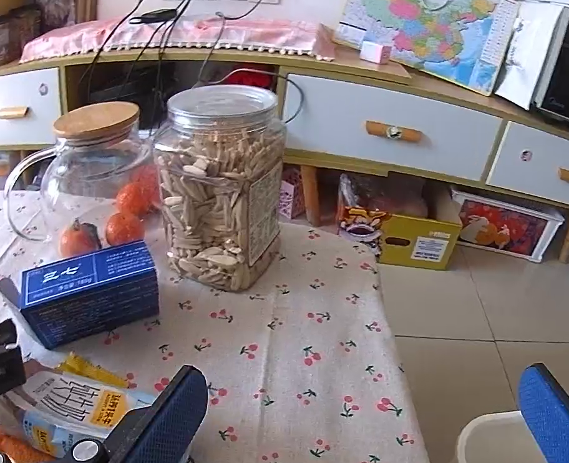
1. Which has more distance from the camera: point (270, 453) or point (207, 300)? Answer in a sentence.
I'd go with point (207, 300).
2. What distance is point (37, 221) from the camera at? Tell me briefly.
38.3 cm from the camera.
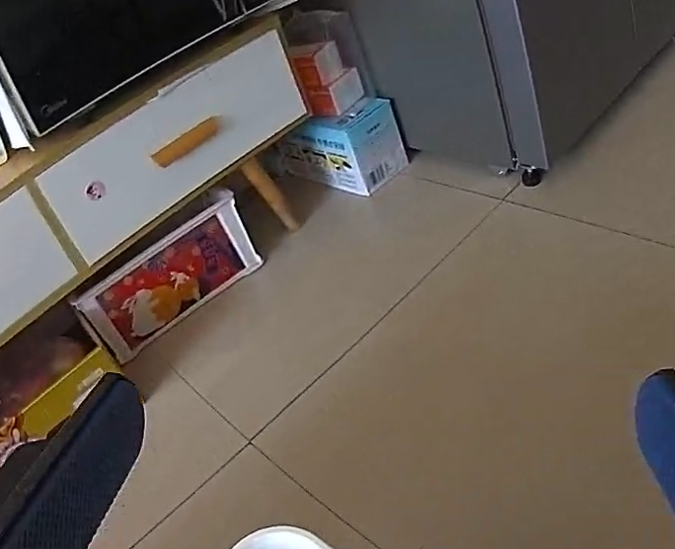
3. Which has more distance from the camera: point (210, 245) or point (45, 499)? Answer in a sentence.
I'd go with point (210, 245).
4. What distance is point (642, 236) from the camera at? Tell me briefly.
84.8 cm from the camera.
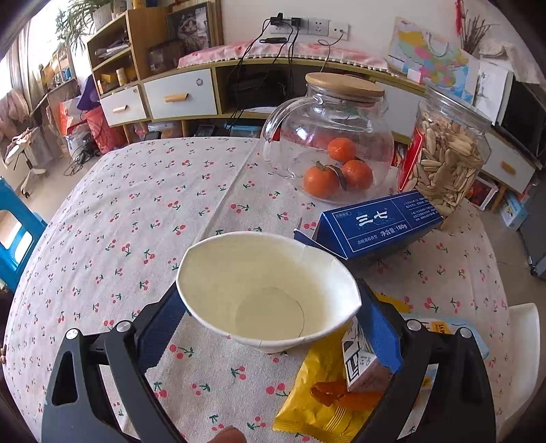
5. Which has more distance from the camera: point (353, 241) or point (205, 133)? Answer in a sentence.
I'd go with point (205, 133).
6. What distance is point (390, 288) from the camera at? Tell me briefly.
16.1 cm from the camera.
